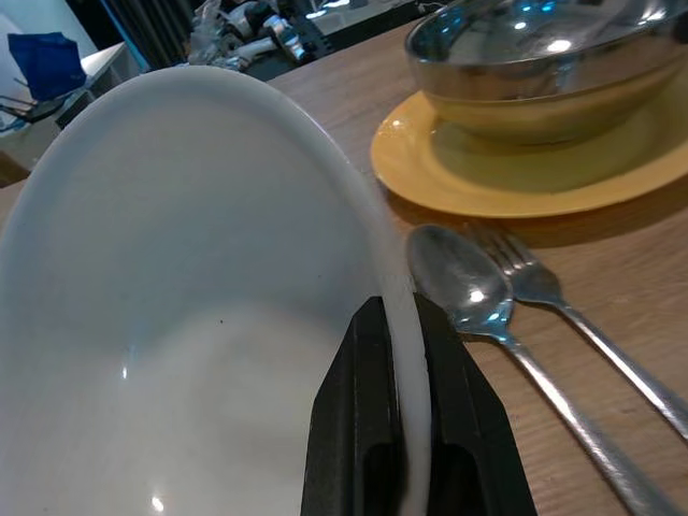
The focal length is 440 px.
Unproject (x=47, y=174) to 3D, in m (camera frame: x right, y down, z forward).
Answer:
(-0.087, -0.023, 0.128)

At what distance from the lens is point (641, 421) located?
0.14m

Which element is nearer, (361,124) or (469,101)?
(469,101)

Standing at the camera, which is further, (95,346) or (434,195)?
(434,195)

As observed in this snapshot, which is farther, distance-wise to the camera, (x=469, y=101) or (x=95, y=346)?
(x=469, y=101)

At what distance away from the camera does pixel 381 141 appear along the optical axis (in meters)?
0.31

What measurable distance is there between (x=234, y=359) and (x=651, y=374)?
0.14 meters

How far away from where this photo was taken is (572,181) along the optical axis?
0.744 feet

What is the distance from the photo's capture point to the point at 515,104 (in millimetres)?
216

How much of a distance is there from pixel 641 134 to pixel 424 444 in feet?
0.78

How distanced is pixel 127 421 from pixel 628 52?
24.2 cm

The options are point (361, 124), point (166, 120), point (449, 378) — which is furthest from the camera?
point (361, 124)

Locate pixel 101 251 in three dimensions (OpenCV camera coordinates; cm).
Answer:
(-8.0, -0.1, 14.3)

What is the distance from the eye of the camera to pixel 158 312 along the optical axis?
5.88 inches

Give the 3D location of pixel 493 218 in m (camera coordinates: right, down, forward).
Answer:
(0.078, -0.018, 0.230)

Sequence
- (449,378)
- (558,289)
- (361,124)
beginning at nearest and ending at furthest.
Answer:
(449,378), (558,289), (361,124)

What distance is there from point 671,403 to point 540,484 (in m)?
0.05

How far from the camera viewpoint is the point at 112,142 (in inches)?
4.83

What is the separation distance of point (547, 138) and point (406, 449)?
21.9 centimetres

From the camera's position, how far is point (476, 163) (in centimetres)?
26.6

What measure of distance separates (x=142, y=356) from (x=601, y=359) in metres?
0.17

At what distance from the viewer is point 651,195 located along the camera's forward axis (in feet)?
0.69

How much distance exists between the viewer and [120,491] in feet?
0.43
